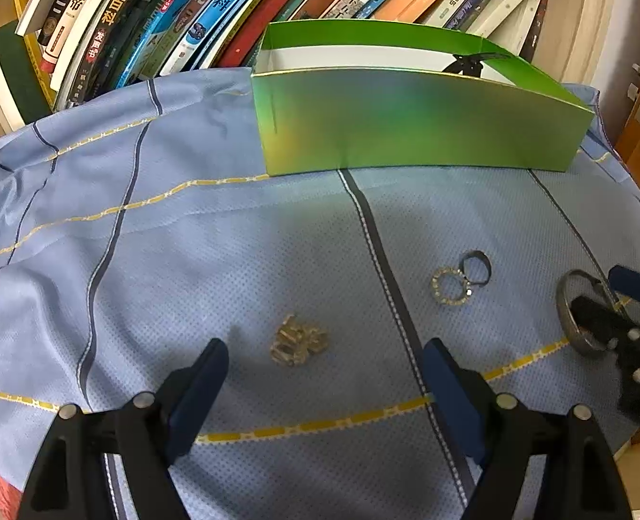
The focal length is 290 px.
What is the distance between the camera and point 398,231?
0.161 m

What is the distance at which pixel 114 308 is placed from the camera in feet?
0.431

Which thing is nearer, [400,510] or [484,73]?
[400,510]

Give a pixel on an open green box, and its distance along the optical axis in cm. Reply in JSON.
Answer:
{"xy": [420, 117], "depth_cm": 15.9}

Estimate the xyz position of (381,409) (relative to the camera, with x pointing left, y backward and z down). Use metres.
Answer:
(-0.025, -0.109, 0.063)

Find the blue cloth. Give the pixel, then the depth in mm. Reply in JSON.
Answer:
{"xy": [181, 256], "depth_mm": 154}

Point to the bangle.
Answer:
(562, 308)

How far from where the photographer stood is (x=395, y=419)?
0.351 ft

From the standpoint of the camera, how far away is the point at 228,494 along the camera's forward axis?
0.085 m

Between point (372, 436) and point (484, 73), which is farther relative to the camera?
point (484, 73)

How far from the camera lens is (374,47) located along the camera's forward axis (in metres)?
0.276

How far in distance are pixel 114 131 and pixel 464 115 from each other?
1.150 ft

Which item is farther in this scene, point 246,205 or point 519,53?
point 519,53

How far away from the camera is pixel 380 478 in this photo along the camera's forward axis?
91 millimetres

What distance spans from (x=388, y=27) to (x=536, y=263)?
0.969 feet

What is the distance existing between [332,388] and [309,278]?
5.5 cm

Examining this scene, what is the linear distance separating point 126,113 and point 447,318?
1.212 ft

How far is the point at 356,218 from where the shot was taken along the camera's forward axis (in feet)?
0.545

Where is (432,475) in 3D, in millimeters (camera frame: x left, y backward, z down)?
(-46, -90, 88)

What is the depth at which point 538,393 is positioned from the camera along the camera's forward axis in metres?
0.105
